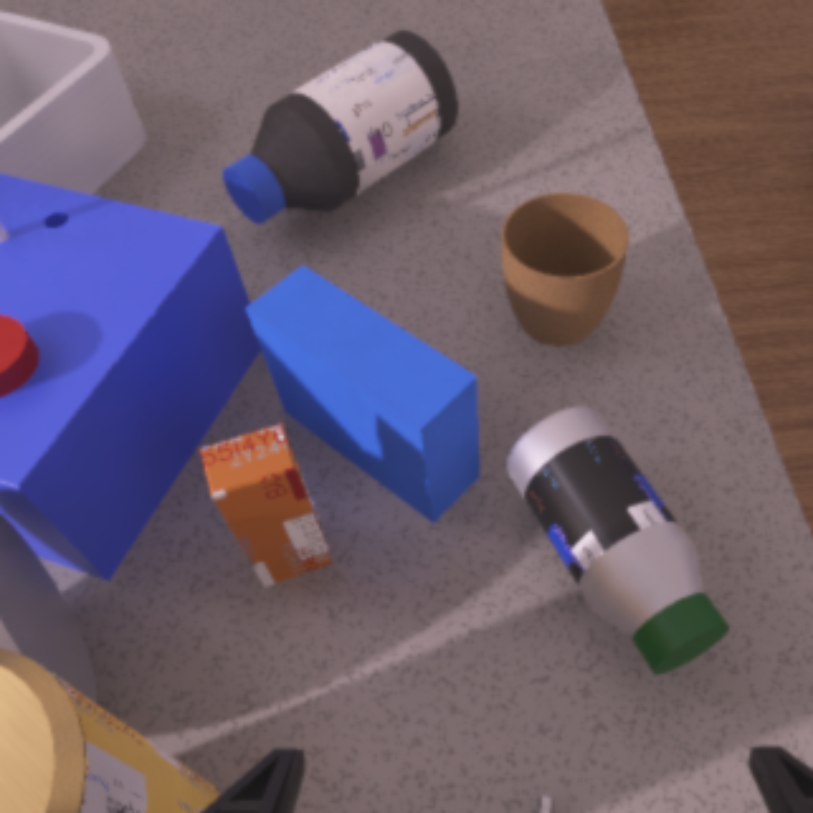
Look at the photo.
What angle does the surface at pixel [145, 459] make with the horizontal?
around 90 degrees

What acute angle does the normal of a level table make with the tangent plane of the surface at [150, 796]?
around 0 degrees

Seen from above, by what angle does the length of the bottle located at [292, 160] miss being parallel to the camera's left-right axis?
around 45 degrees

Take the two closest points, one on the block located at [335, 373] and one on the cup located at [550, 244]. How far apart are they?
around 6.4 cm

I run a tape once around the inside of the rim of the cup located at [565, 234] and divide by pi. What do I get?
around 5.2 cm

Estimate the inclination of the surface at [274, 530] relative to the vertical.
around 0 degrees

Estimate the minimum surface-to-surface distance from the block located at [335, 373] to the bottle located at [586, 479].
around 1.3 cm

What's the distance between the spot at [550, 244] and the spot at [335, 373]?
around 14.3 cm

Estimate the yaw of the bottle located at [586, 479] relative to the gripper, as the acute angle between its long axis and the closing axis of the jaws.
around 64 degrees

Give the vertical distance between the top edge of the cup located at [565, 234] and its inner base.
around 4.6 cm

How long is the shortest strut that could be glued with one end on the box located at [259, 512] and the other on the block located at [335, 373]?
around 2.9 cm

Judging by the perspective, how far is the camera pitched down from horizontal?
around 52 degrees

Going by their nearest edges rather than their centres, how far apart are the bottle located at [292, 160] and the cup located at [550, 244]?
around 9.5 cm

